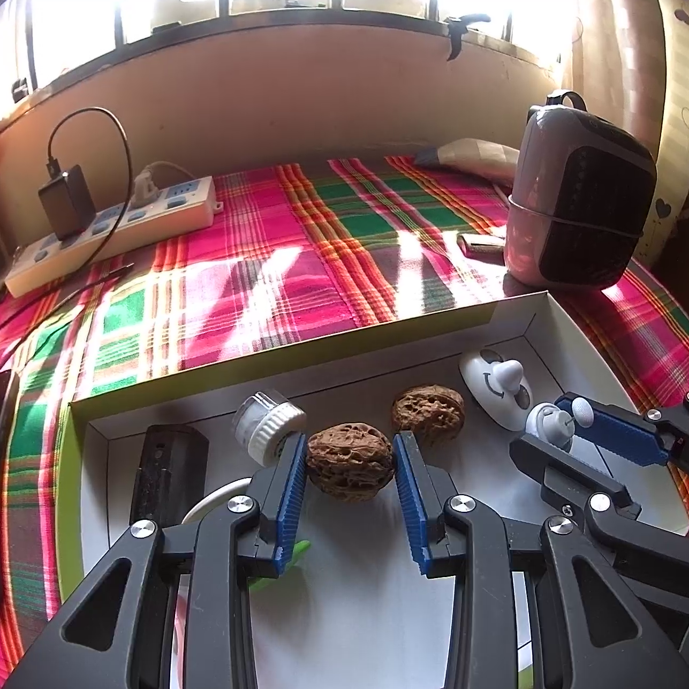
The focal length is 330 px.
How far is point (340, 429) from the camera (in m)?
0.11
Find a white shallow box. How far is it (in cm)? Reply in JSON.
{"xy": [254, 368], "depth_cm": 12.6}
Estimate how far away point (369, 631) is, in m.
0.09
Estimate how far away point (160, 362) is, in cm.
16.0
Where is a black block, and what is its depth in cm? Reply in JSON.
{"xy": [168, 472], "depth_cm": 10.3}
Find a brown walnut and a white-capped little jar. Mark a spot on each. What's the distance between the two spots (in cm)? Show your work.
Brown walnut: pixel (350, 460), depth ≈ 10.3 cm
White-capped little jar: pixel (267, 422), depth ≈ 11.2 cm
Difference in the image plane ≈ 3.1 cm
Depth difference = 11.2 - 10.3 = 0.9 cm
Total distance = √(difference in the image plane² + depth difference²) = √(3.1² + 0.9²) = 3.2 cm
